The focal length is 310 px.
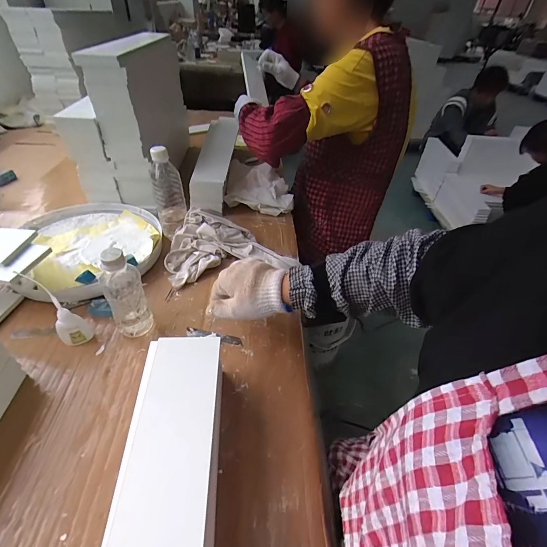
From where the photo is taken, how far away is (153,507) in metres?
0.298

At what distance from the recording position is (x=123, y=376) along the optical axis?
470 mm

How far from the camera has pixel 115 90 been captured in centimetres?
61.0

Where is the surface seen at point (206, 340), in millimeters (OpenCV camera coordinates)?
(-89, 88, 408)

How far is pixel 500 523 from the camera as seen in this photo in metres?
0.137

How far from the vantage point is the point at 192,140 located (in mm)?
1300

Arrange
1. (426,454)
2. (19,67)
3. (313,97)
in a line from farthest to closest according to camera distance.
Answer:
(19,67), (313,97), (426,454)

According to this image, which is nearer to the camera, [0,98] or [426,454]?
[426,454]

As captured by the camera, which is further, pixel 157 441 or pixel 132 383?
pixel 132 383

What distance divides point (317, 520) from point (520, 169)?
278.3cm

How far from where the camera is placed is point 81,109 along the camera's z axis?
2.104ft

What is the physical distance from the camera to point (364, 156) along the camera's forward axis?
0.815 m

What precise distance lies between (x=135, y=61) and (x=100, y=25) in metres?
0.679

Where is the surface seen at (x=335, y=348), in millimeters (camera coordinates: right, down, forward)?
(281, 337, 1391)

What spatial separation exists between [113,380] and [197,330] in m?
0.144

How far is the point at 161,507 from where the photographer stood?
298 millimetres

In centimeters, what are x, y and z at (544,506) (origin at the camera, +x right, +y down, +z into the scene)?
(13.3, 11.4, 15.1)

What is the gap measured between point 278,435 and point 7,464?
1.116 feet

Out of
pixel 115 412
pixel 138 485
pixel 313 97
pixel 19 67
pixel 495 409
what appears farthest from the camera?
pixel 19 67

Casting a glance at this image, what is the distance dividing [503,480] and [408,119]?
844 millimetres

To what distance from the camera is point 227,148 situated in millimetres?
1168

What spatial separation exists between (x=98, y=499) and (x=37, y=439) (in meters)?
0.122
